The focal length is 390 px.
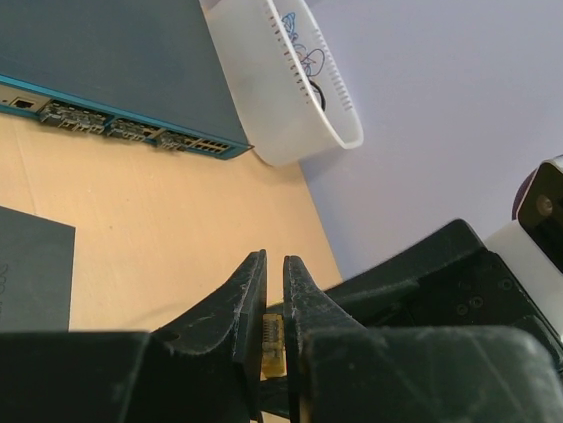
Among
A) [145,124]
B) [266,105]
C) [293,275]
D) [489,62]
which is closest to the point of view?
[293,275]

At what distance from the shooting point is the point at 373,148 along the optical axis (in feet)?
2.68

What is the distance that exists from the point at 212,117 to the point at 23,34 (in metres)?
0.23

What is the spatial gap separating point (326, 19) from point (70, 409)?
0.93 metres

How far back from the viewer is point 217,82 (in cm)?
56.3

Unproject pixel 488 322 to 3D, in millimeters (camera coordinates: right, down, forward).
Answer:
(92, 49, 169)

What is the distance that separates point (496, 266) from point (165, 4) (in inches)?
20.48

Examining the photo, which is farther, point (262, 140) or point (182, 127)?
point (262, 140)

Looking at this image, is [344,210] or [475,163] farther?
[344,210]

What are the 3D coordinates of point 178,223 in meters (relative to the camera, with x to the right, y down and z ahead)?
(-0.117, 0.014, 0.447)

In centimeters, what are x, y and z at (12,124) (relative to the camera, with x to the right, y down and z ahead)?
(-21.8, -7.0, 32.0)

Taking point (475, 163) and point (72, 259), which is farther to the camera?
point (475, 163)

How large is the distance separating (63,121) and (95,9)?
13.6 cm

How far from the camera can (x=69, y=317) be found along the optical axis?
0.28 meters

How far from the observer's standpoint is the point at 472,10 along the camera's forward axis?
71.9 centimetres

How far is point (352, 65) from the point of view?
828 mm

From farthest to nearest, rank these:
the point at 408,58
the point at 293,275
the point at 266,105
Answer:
the point at 408,58, the point at 266,105, the point at 293,275

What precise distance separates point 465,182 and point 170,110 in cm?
56.5

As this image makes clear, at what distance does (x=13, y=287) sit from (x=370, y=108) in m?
0.72

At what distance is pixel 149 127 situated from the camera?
1.387 ft

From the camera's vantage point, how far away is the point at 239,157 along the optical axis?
0.63 meters

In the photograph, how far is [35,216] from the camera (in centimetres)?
28.3

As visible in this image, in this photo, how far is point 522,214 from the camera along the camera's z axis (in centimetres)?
17.8
